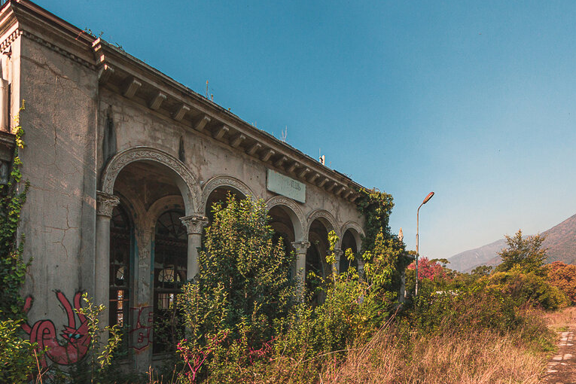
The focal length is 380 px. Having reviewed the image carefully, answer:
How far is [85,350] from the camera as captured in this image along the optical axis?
6.83 metres

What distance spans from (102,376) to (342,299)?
421cm

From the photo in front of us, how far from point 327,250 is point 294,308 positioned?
9.13 meters

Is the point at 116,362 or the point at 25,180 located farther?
the point at 116,362

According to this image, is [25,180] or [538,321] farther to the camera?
[538,321]

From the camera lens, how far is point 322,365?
6824 mm

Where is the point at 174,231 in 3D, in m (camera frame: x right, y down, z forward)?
(-3.26, 1.18, 12.05)

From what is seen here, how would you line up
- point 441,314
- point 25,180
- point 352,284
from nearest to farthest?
1. point 25,180
2. point 352,284
3. point 441,314

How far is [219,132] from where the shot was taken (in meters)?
9.94

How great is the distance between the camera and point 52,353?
6601mm

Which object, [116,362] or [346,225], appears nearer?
[116,362]

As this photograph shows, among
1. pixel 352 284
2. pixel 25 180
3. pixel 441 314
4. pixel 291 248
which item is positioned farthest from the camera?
pixel 291 248

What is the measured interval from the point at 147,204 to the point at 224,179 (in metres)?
2.45

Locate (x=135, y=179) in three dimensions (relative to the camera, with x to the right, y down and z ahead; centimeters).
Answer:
(-389, -33, 1082)

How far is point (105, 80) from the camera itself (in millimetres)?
7978

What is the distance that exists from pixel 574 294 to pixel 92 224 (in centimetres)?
7649

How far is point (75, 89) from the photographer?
7559 millimetres

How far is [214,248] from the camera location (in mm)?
7194

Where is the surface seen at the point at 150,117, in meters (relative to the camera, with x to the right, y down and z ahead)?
(-2.87, -1.60, 8.73)

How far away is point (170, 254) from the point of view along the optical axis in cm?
1205

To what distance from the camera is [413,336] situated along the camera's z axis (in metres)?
9.65

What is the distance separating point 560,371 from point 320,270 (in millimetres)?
9688

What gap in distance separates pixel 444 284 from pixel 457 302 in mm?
2136
